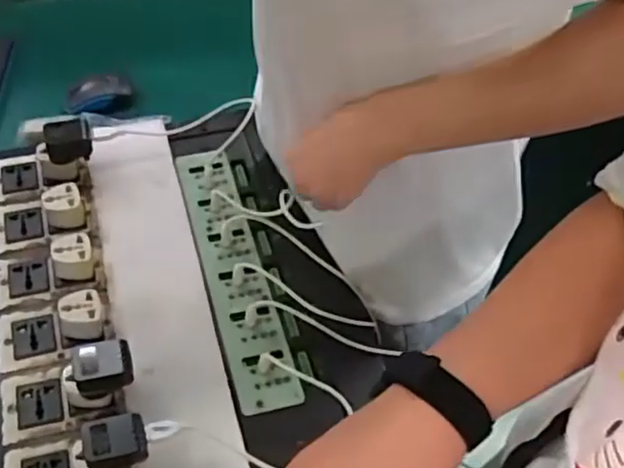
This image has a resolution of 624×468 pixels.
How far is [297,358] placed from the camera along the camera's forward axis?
0.617m

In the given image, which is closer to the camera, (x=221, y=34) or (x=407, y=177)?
(x=407, y=177)

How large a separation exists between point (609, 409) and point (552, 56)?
20.2 centimetres

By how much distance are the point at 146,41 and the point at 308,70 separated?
0.583 meters

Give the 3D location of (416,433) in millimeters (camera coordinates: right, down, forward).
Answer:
(54, 106, 342)

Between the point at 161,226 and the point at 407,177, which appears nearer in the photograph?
the point at 407,177

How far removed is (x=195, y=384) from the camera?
564 mm

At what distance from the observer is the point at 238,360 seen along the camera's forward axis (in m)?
0.600

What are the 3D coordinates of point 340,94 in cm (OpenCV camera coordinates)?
(1.9, -10.4, 49.9)

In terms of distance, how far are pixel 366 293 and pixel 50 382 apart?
321mm

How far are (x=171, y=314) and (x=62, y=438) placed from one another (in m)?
0.150

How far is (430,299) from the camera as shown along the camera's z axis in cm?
65.4

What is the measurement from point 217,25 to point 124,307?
1.761ft

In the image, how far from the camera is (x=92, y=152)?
0.704 metres

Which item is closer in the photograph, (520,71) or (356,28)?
(520,71)

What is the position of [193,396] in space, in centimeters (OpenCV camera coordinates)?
(-10.8, 14.7, 55.8)

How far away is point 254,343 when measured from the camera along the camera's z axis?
0.611 metres

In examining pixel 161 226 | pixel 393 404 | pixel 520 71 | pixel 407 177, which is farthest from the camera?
pixel 161 226

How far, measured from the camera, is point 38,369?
1.843 feet

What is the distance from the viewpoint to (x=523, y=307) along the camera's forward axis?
0.384 m

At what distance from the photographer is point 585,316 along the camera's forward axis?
369 millimetres

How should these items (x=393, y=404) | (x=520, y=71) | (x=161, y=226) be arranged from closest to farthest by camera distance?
(x=393, y=404) < (x=520, y=71) < (x=161, y=226)

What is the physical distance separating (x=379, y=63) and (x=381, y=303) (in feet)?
0.888
